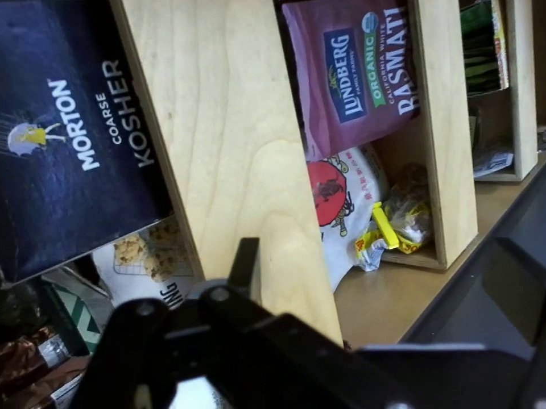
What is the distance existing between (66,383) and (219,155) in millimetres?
265

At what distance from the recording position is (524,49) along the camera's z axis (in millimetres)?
677

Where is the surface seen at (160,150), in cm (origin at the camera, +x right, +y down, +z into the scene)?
(-5.9, -2.8, 22.1)

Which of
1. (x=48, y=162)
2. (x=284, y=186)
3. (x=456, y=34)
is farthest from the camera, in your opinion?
(x=456, y=34)

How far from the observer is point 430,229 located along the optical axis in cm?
48.9

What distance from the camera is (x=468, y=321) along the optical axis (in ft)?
1.344

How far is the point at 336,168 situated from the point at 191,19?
0.969 ft

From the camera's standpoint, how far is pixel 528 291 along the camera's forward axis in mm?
127

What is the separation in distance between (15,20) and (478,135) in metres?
0.739

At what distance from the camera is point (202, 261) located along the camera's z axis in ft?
0.774

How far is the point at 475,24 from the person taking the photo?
0.632 m

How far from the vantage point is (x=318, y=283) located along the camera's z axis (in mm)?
309

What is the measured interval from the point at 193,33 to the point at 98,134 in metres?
0.075

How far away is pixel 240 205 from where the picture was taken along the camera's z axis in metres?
0.254

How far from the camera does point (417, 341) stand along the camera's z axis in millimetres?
398

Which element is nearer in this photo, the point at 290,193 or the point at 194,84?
the point at 194,84

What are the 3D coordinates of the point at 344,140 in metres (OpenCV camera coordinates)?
(0.071, -0.064, 0.410)

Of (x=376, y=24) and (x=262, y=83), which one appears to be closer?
(x=262, y=83)

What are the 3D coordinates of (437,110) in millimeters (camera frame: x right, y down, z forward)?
(177, -101, 441)

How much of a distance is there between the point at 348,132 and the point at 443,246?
0.181 metres

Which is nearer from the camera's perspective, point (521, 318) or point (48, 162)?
point (521, 318)

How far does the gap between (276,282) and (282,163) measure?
3.11 inches

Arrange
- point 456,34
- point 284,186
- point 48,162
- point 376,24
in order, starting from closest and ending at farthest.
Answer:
1. point 48,162
2. point 284,186
3. point 376,24
4. point 456,34
